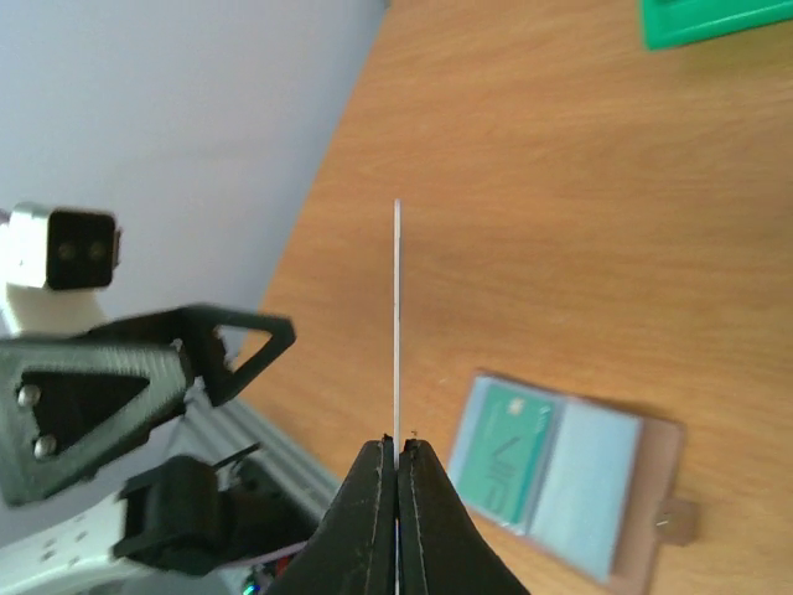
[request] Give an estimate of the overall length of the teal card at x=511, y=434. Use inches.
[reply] 3.5
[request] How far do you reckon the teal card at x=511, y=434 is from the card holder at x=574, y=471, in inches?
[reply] 2.0
